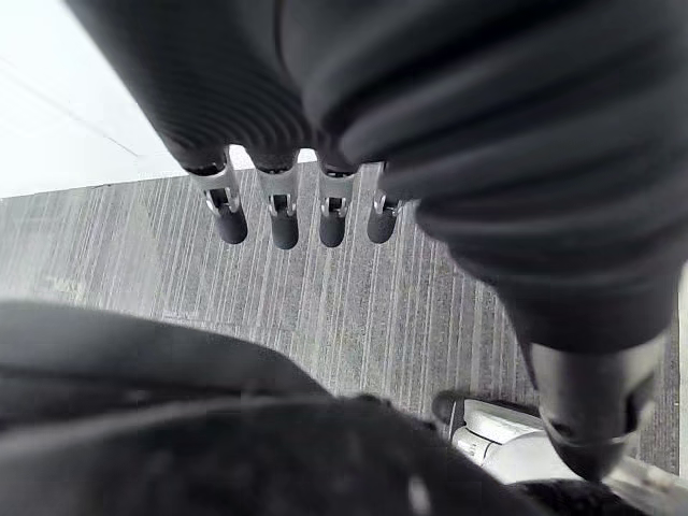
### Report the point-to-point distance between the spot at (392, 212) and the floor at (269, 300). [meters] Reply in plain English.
The spot at (392, 212) and the floor at (269, 300) are 0.612 m apart.

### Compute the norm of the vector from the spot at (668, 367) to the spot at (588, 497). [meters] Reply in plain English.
The actual distance between the spot at (668, 367) and the spot at (588, 497) is close to 0.477 m.

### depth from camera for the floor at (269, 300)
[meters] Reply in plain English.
Along the camera's viewing axis, the floor at (269, 300) is 0.738 m out.

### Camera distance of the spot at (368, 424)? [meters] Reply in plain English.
The range from the camera to the spot at (368, 424) is 0.076 m.

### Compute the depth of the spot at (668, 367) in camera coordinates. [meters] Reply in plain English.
From the lens, the spot at (668, 367) is about 0.478 m away.

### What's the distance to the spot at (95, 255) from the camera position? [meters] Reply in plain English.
The distance from the camera to the spot at (95, 255) is 0.988 m.

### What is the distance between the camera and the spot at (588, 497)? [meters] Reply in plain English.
The camera is separated from the spot at (588, 497) by 0.156 m.

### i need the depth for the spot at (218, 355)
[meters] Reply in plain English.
In this image, the depth of the spot at (218, 355) is roughly 0.093 m.

